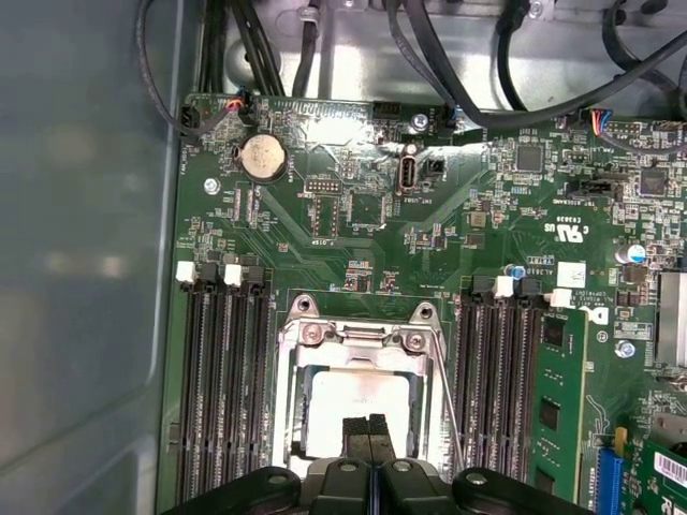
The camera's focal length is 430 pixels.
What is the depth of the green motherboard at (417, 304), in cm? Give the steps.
Actual size ≈ 22.4 cm
Edge pixels: (171, 303), (658, 306)
Size in the image = sqrt((658 - 171)^2 + (306 - 303)^2) = 487 px
Distance from the camera = focal length * actual size / size in the image = 430 * 22.4 / 487 = 19.8 cm
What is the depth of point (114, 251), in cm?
15.3
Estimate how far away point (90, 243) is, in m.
0.138
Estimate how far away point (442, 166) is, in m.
0.190
